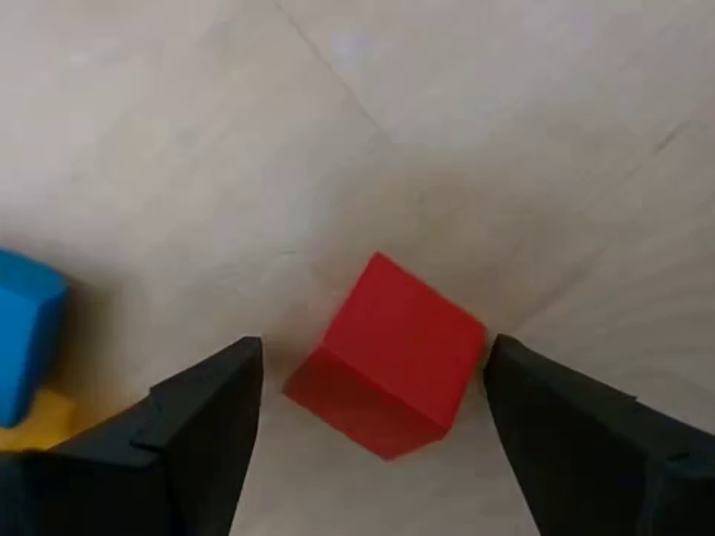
<question>what depth is the small red block @ x=388, y=358 at
Report lengths in meters. Return JSON.</question>
<answer>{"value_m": 0.095}</answer>
<question>what is distance of pixel x=685, y=286 to the camera
Report lengths in meters. Return JSON.</question>
<answer>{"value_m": 0.108}</answer>
<question>Can you tell if pixel x=542, y=453 is closer to the camera than pixel x=316, y=140? Return JSON.</question>
<answer>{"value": true}</answer>
<question>what's the real distance pixel x=316, y=140 to pixel x=650, y=250
Report lengths in meters. Return JSON.</question>
<answer>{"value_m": 0.077}</answer>
<question>Pixel x=128, y=417 nearer to the lens than pixel x=650, y=250? Return JSON.</question>
<answer>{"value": true}</answer>
<question>Give me the range from the camera to pixel x=575, y=52. Report lengths in meters. Return JSON.</question>
<answer>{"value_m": 0.103}</answer>
